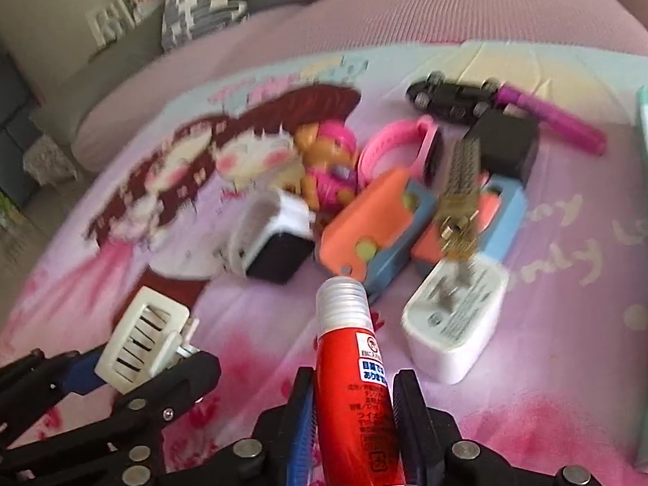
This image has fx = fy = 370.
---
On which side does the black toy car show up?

Right

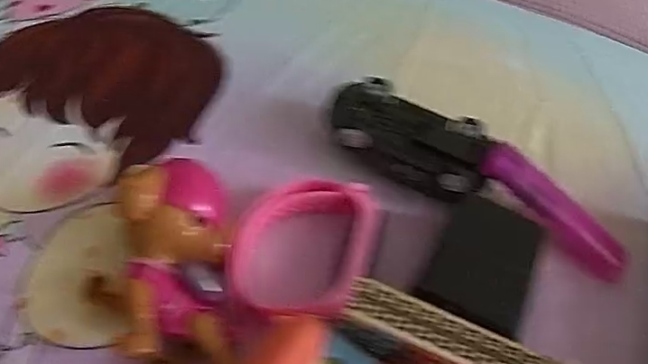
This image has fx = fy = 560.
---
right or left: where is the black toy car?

Right

